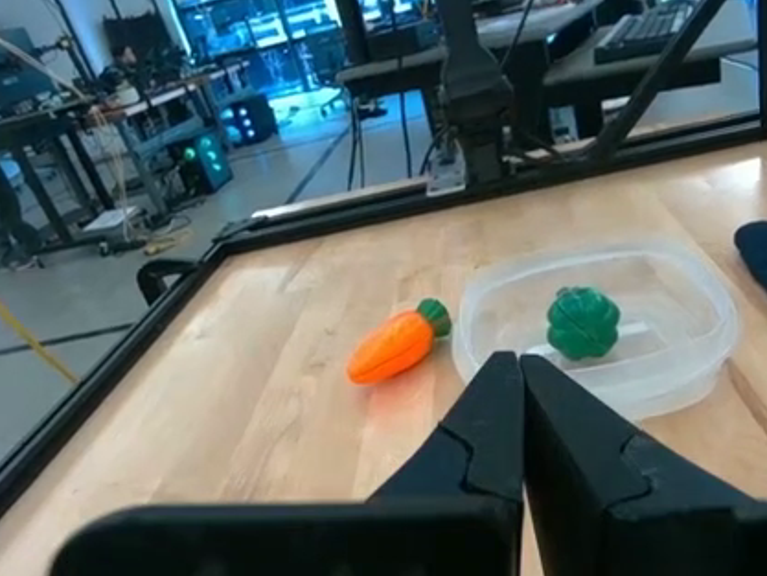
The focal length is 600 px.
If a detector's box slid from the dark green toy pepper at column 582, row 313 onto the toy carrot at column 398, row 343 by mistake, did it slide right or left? Left.
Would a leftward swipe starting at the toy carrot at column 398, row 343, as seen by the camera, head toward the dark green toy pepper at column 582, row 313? No.
